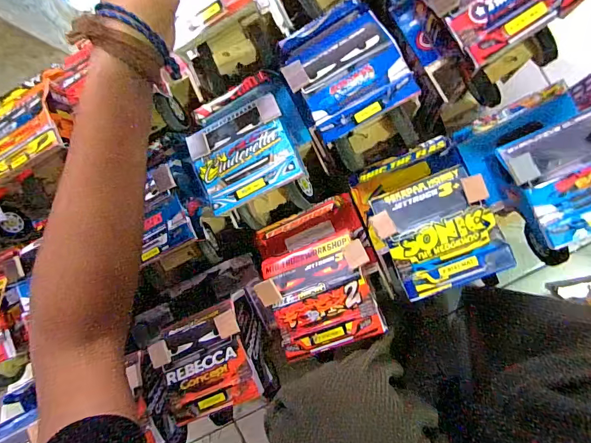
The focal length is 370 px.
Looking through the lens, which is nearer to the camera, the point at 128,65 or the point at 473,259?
the point at 128,65

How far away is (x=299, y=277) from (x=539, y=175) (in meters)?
0.24

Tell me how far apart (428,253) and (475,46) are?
19.0cm

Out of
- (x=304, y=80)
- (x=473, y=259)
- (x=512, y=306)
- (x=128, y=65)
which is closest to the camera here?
(x=128, y=65)

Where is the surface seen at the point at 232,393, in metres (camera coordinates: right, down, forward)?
(-0.062, 0.173, 0.371)

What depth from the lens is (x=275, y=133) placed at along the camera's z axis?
36.9 cm

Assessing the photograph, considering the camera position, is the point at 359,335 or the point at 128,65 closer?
the point at 128,65

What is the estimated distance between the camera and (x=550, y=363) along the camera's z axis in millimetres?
490

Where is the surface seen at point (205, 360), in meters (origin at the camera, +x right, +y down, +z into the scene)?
(-0.092, 0.144, 0.386)

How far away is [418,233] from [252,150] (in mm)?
182

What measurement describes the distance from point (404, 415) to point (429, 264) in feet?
1.10

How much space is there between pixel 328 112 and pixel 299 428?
0.48m

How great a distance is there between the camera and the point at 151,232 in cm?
39.4

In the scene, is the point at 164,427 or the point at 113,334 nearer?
the point at 113,334

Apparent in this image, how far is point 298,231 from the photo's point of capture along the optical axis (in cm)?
44.8

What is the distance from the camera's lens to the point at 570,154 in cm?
31.7

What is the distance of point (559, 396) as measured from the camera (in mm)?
473

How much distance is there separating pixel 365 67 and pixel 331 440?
1.736 feet

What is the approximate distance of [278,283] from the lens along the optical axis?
375 millimetres

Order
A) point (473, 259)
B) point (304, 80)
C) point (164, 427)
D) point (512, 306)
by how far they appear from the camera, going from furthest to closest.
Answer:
1. point (512, 306)
2. point (164, 427)
3. point (304, 80)
4. point (473, 259)

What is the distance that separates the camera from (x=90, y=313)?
0.29 meters

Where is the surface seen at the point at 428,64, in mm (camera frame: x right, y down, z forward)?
(153, -179, 417)

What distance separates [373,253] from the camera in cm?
43.2
